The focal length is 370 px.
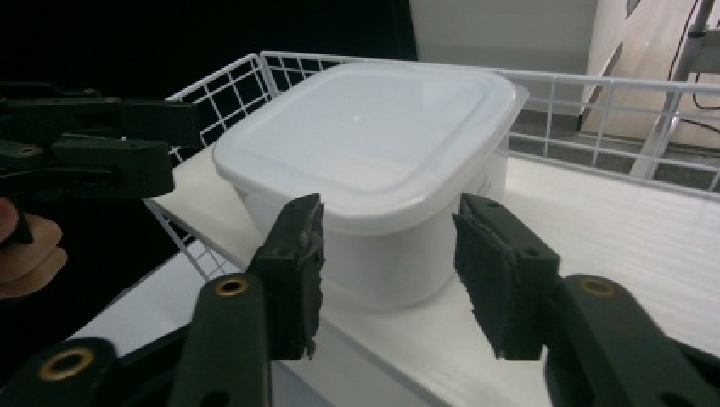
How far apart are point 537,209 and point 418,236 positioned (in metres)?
0.085

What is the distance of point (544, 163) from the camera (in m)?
0.215

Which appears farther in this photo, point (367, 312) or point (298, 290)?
point (367, 312)

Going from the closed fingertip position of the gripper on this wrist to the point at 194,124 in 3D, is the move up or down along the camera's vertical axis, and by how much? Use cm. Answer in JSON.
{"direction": "up", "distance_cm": 4.9}

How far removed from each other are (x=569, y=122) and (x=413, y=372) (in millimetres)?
1732

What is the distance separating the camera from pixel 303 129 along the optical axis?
19.0 cm

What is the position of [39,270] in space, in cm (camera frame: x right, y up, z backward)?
(-16.5, -3.5, -18.9)

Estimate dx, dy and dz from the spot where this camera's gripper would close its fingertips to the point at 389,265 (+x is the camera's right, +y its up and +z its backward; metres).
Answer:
(0.003, -0.019, -0.037)

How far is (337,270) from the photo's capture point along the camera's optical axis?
0.561ft

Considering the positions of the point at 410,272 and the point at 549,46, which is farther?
the point at 549,46

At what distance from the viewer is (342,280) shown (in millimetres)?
174

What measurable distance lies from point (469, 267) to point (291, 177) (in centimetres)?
9.6

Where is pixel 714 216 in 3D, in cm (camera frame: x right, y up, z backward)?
(16.1, -0.6, -16.6)

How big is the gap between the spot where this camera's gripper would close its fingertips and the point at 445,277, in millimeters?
65

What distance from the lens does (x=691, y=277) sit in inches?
5.82

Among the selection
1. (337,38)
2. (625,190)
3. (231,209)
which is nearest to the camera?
(625,190)

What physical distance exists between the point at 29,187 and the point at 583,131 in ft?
5.839

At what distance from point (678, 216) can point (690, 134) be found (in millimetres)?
1721

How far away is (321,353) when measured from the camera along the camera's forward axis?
1.176 ft

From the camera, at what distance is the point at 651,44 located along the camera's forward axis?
6.173 ft

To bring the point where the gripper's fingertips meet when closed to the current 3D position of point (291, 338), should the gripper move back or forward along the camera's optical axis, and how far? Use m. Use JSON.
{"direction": "back", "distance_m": 0.040}

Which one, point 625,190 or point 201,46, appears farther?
point 201,46

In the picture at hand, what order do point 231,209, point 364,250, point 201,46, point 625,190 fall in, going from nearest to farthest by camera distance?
point 364,250
point 625,190
point 231,209
point 201,46

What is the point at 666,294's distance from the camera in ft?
0.475

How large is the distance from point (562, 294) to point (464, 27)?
176.4 cm

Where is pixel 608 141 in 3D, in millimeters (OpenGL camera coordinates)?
(1008, 249, -1482)

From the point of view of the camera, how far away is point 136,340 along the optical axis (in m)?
0.441
